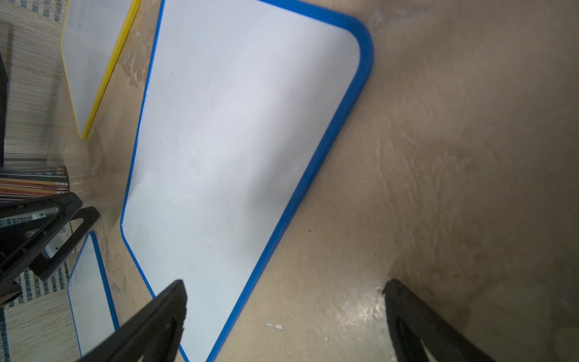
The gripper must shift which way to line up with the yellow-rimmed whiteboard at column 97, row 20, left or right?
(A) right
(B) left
B
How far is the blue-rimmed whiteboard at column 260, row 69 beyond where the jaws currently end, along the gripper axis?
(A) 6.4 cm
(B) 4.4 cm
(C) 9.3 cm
C
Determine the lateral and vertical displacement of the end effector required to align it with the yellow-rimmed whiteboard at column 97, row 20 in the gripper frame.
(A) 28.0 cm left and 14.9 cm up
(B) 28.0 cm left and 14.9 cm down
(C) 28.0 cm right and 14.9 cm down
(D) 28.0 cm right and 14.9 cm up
A
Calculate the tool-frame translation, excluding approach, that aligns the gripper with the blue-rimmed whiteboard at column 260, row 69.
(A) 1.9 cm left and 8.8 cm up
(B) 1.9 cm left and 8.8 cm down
A
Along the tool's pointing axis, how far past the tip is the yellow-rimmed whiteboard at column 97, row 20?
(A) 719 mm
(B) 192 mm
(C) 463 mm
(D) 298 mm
D
